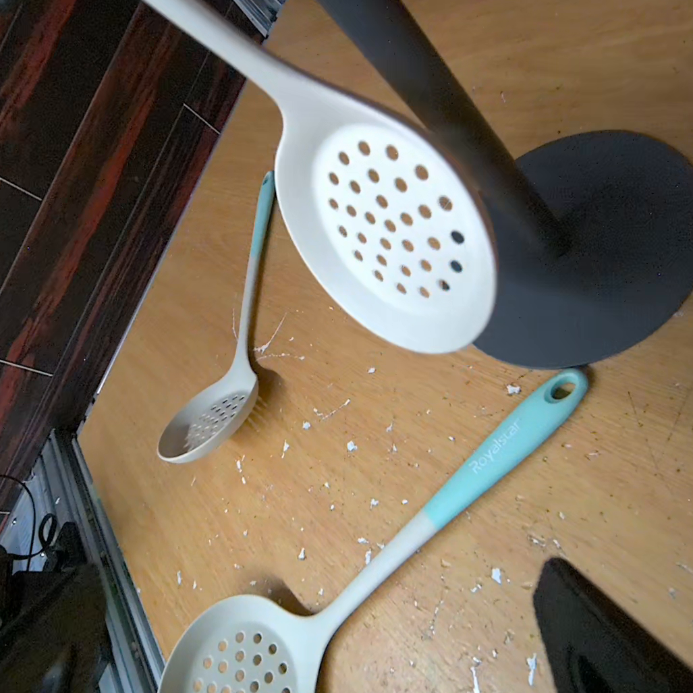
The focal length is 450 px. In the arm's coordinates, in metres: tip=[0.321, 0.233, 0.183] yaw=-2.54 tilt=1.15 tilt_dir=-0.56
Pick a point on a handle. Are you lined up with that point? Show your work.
Handle: at (243, 345)
Where the gripper would land if lowered vertically: (563, 602)
Gap right in the image ≈ -0.234 m
Gap up in the image ≈ 0.204 m
Image right, in the arm's axes = (cos(yaw), sin(yaw)) = (cos(-2.54), sin(-2.54)) = (-0.824, -0.566)
Image up, in the arm's axes = (-sin(yaw), cos(yaw)) = (0.566, -0.824)
Move = gap right × image right + gap up × image up = -0.234 × (-0.824, -0.566) + 0.204 × (0.566, -0.824) = (0.308, -0.036) m
Target = tip + move = (0.321, 0.233) + (0.308, -0.036) = (0.629, 0.197) m
Distance to move = √(0.308² + (-0.036)²) = 0.310 m
Lined up (within 0.02 m)? 0.310 ≥ 0.02, so no
